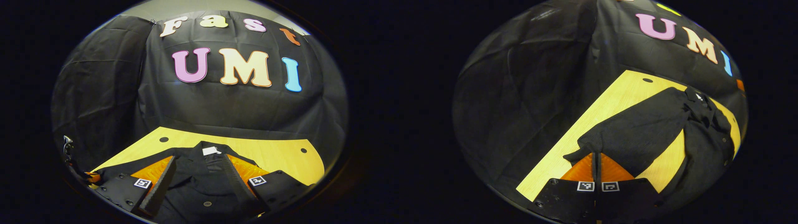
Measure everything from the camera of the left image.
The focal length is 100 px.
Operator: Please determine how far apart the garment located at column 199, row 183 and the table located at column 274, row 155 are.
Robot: around 37.7 centimeters
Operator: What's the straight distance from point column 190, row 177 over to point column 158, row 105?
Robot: around 74.2 centimeters
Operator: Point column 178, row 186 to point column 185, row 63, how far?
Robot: around 81.5 centimeters
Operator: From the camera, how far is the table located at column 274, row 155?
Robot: around 36.2 centimeters
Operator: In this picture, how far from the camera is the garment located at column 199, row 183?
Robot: around 26.3 centimeters
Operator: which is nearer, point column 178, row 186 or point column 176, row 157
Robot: point column 178, row 186
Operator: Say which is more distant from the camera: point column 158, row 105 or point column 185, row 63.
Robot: point column 158, row 105
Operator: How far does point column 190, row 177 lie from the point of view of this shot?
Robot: around 29.4 centimeters
